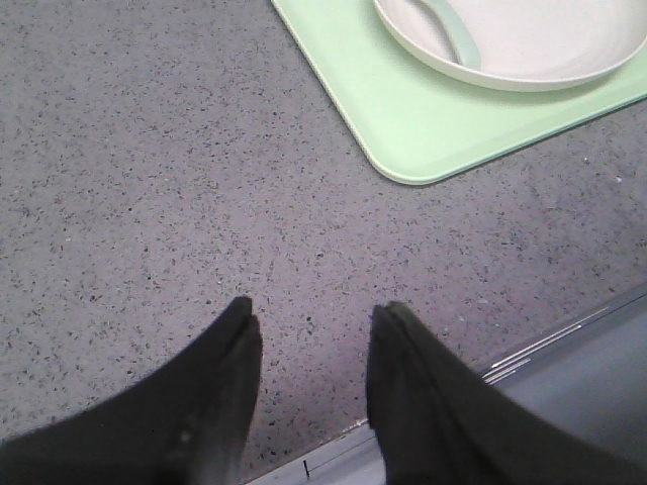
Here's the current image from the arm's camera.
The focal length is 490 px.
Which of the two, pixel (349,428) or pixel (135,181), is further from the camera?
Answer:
pixel (135,181)
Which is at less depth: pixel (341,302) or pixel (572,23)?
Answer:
pixel (341,302)
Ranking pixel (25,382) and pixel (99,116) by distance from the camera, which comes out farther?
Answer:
pixel (99,116)
